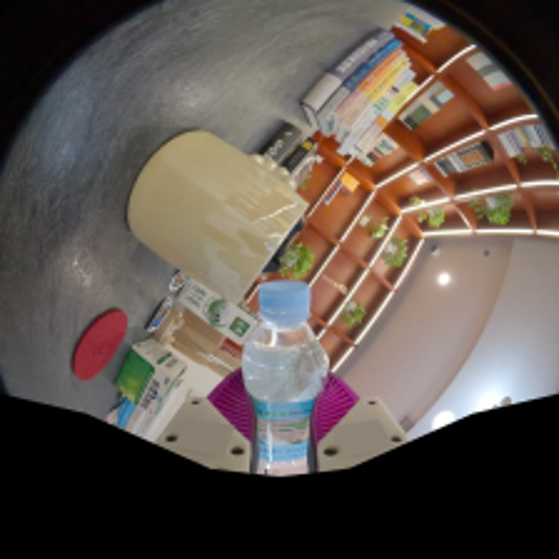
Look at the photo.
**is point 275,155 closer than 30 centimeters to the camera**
Yep

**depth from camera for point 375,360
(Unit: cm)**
210.2

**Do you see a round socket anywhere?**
Nope

